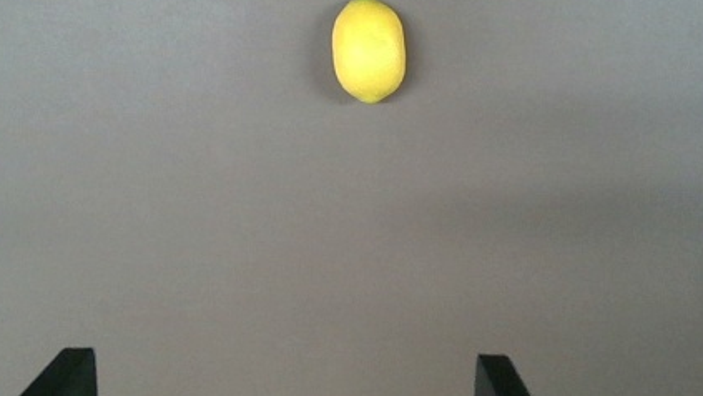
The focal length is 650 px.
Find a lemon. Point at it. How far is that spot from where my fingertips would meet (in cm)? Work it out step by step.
Where the fingertips would meet: pixel (287, 385), depth ~ 16.4 cm
Lemon: pixel (368, 30), depth ~ 52.1 cm
Forward = object depth - fingertip depth = 52.1 - 16.4 = 35.7 cm
Right of the fingertips ~ 4.3 cm
Down from the fingertips ~ -15.2 cm
Total distance = sqrt(forward**2 + right**2 + down**2) = sqrt(35.7**2 + 4.3**2 + (-15.2)**2) = 39.0 cm
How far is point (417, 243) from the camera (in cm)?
59.8
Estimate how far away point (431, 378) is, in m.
0.61
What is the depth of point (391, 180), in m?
0.59
